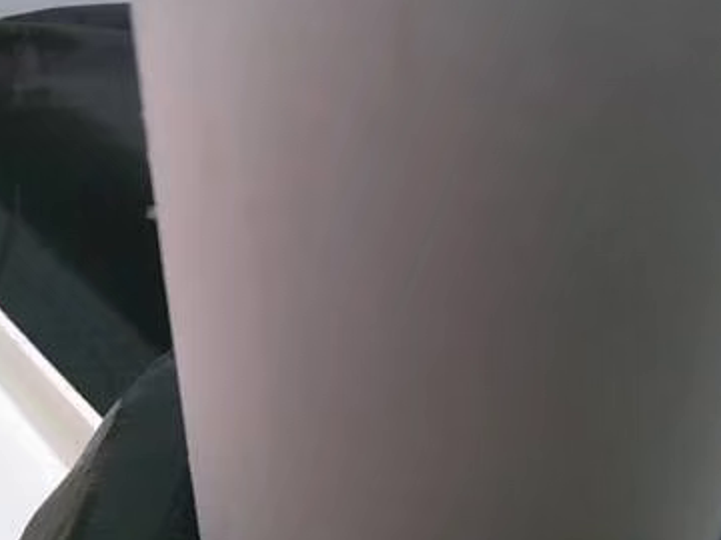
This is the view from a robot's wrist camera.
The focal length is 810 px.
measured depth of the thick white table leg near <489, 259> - 4.6 cm
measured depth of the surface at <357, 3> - 4.1 cm
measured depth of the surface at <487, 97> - 4.2 cm
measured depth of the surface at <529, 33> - 4.0 cm
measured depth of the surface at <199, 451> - 5.6 cm
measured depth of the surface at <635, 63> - 4.1 cm
